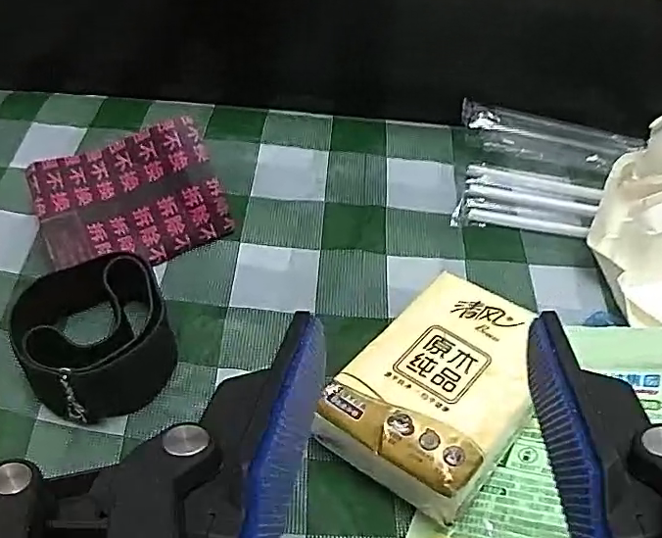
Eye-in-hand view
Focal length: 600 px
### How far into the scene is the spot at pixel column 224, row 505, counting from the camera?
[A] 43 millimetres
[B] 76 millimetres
B

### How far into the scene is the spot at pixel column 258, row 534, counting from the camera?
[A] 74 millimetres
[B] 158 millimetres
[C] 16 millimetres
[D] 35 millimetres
A

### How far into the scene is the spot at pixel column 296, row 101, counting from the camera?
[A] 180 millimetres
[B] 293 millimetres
B

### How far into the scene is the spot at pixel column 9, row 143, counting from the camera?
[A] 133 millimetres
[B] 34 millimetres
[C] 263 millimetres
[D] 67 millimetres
C

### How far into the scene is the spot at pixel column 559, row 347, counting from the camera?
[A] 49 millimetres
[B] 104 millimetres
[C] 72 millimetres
B

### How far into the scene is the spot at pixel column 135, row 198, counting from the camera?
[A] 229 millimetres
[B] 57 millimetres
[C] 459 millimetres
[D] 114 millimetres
A

